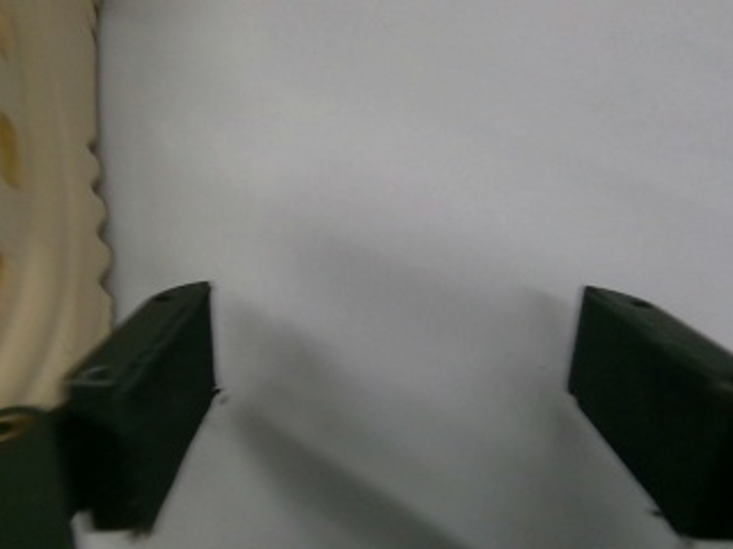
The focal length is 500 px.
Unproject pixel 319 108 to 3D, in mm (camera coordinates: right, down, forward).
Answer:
(-15, -53, 159)

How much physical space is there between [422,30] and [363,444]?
0.137 m

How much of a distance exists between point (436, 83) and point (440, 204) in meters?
0.045

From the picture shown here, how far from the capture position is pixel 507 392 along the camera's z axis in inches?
5.02

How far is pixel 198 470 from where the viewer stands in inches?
4.99

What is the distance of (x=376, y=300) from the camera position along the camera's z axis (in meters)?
0.136

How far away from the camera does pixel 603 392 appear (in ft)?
0.287

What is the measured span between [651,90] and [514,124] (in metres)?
0.044

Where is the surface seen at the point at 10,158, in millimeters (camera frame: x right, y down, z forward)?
(-83, -27, 112)

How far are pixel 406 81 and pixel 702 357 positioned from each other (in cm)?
12.3

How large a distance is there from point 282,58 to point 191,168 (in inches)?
2.02

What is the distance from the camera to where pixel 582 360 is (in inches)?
3.68

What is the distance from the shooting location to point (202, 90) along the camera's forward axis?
0.539 ft

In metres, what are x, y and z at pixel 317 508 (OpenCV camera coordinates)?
(-0.012, 0.058, 0.122)

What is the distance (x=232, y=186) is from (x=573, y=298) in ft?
0.335

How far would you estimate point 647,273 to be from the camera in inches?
5.31

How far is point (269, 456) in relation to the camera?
0.127 m

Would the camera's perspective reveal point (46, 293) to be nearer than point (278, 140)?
Yes

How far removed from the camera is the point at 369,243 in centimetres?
14.1

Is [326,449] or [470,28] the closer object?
[326,449]
